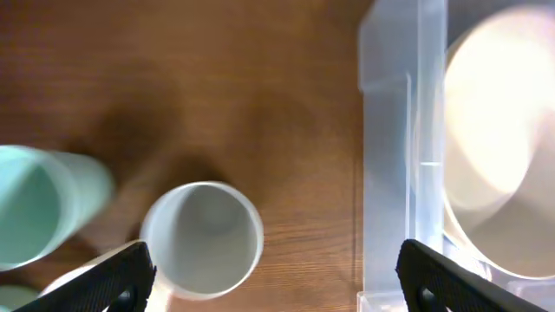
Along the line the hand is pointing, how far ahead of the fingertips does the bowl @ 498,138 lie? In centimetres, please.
18.7 cm.
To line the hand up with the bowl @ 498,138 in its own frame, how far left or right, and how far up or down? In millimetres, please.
220 mm right, 33 mm down.
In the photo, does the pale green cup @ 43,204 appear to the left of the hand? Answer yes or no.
Yes.
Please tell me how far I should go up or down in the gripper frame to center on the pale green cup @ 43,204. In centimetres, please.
7.1 cm down.
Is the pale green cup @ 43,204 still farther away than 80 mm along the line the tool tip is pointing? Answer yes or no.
Yes.
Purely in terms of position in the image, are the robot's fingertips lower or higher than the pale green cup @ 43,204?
Lower.
